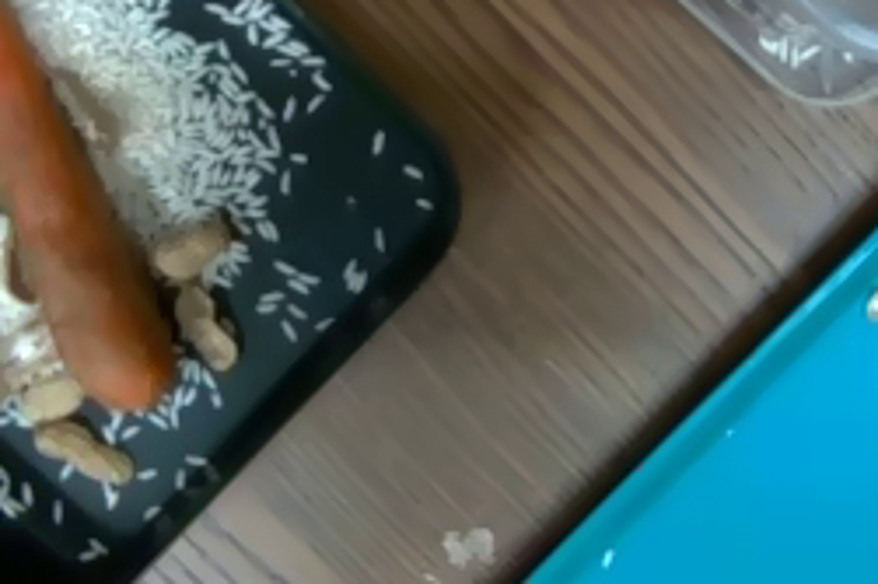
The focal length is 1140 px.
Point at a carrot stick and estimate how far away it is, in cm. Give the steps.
Pixel: (78, 253)
Endpoints: (2, 201), (88, 162)
Span in the image = √((88 − 2)² + (201 − 162)²) = 94 px
Real span ≈ 2.4 cm
Distance = focal length × real span / span in the image = 1140 × 2.4 / 94 = 29.1 cm
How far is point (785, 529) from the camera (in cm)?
32.8
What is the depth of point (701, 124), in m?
0.312
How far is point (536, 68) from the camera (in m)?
0.312
